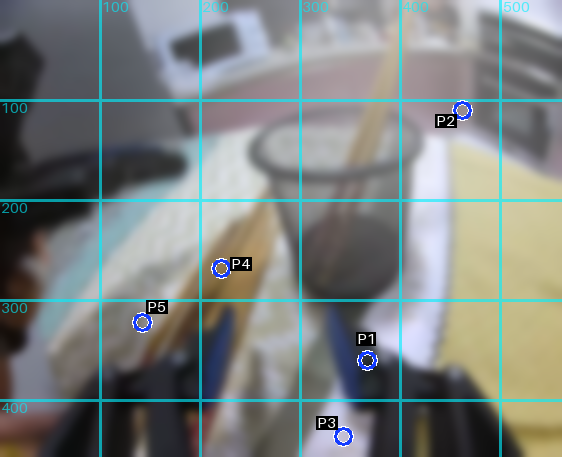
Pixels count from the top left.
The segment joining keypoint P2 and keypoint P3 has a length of 240.2cm.
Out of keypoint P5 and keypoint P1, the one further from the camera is keypoint P5.
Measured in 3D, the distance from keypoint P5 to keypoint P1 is 18.5cm.
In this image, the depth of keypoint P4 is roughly 20.0cm.
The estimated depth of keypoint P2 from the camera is 155.4cm.
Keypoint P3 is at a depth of 9.2cm.
